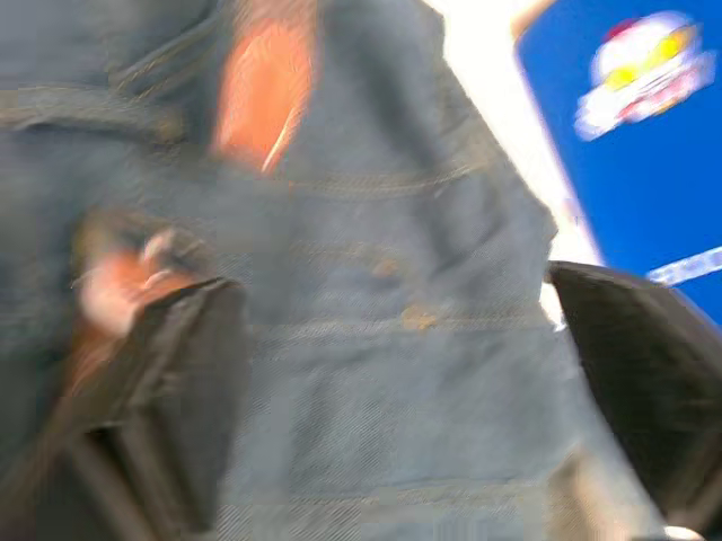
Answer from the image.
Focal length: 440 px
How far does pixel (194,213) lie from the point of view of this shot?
It's about 17.1 centimetres away.
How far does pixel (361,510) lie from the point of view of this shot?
It's about 17.0 centimetres away.
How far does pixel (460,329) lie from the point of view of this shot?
It's about 24.1 centimetres away.
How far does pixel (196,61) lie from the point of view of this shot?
It's about 18.4 centimetres away.
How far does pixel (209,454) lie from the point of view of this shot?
It's about 7.1 centimetres away.
